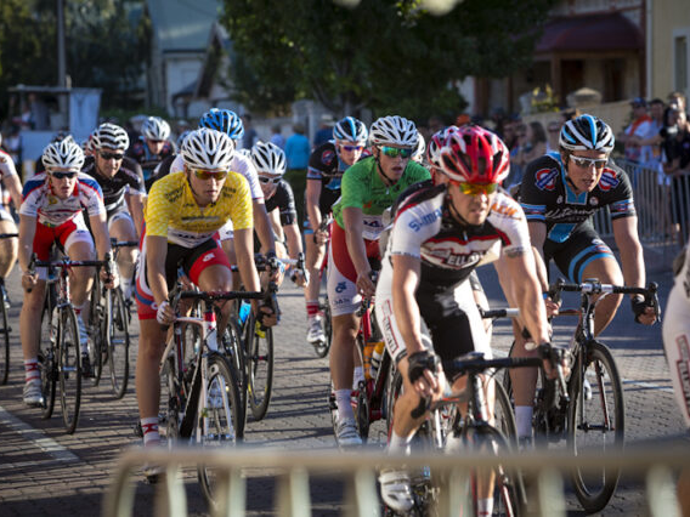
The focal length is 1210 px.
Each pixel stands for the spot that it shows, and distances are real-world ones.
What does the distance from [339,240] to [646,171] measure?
409 inches

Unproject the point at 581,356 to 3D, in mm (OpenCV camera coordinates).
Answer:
(1287, 533, 6582)

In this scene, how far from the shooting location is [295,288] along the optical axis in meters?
17.3

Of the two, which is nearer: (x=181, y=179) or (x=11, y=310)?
(x=181, y=179)

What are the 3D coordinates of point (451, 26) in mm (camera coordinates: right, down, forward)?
(2326, -5091, 26471)

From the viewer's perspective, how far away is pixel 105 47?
76593 millimetres

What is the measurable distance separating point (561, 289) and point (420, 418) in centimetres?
172

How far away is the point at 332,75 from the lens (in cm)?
2646

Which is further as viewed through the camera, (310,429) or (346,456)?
(310,429)

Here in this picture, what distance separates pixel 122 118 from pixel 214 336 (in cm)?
5536

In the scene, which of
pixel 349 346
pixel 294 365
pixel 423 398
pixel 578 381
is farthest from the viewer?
pixel 294 365

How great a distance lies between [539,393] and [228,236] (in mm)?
3293

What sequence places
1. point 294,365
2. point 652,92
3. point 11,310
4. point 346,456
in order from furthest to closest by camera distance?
point 652,92 > point 11,310 > point 294,365 > point 346,456

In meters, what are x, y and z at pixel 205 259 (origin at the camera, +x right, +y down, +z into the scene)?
(-0.87, 0.00, 7.57)

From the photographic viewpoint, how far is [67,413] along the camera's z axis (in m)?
8.82

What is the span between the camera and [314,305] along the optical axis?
37.6ft

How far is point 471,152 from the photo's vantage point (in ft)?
17.4

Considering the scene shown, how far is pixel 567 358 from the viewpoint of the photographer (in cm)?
503

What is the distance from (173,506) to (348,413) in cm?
379

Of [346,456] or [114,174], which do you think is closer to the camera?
[346,456]

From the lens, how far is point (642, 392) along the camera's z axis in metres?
9.53

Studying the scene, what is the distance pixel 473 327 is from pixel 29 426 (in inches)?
175

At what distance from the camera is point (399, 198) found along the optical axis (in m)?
5.82
